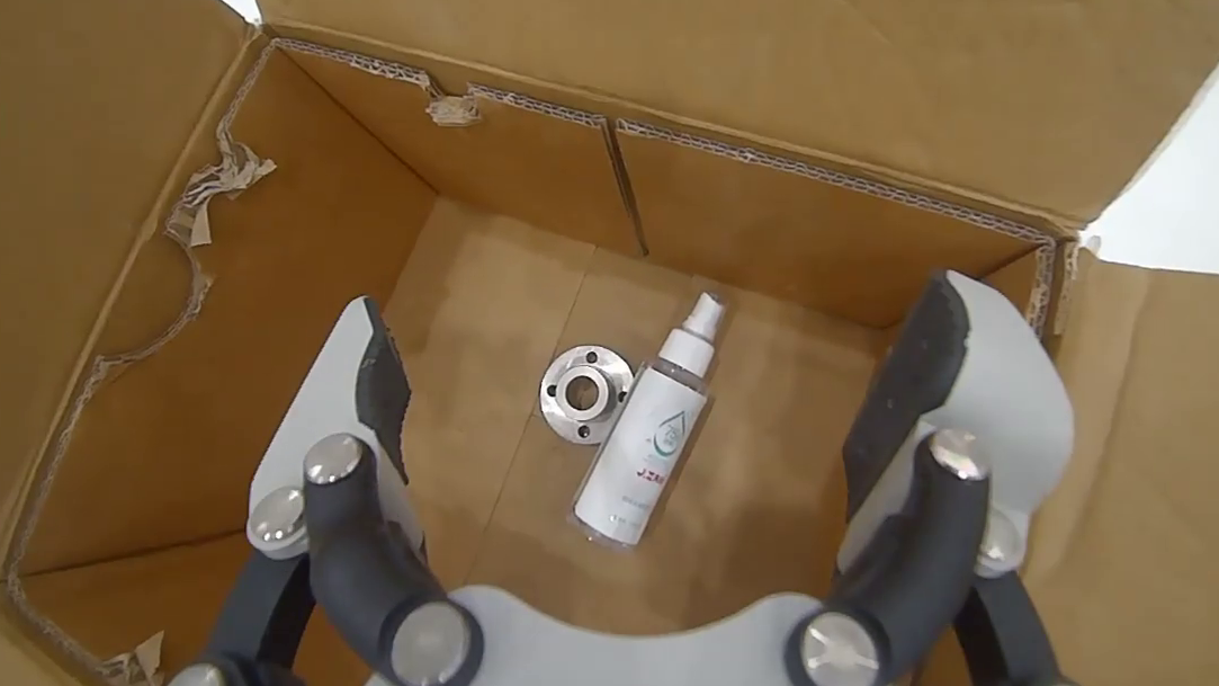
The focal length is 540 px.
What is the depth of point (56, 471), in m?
0.180
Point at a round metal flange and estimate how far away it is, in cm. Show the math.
Location: (584, 385)
Edges: (561, 436), (603, 347)
Apparent size = √((603 − 561)² + (436 − 347)²) = 98 px
Actual size ≈ 5.4 cm
Depth = focal length × actual size / apparent size = 540 × 5.4 / 98 = 29.8 cm
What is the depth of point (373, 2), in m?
0.196
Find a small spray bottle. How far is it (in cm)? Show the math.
Location: (619, 492)
Edges: (596, 537), (719, 301)
Apparent size = √((719 − 596)² + (537 − 301)²) = 266 px
Actual size ≈ 13.0 cm
Depth = focal length × actual size / apparent size = 540 × 13.0 / 266 = 26.4 cm
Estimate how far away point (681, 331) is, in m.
0.281
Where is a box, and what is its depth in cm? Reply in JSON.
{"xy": [805, 14], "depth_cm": 14.3}
